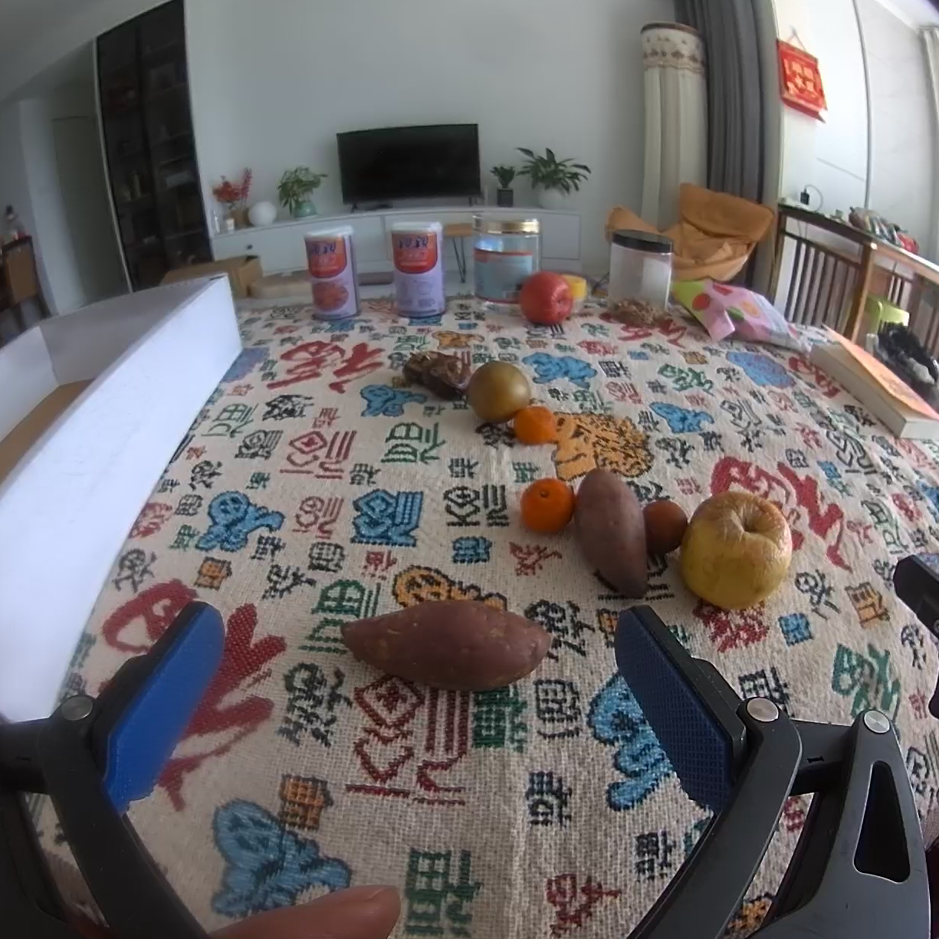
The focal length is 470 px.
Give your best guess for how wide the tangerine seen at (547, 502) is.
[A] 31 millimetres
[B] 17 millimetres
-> A
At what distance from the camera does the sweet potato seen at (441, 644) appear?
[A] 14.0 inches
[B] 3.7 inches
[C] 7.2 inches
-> C
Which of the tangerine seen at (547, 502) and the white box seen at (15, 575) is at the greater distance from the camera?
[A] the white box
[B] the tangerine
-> B
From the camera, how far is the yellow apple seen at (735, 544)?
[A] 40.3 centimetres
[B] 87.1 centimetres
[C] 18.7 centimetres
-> C
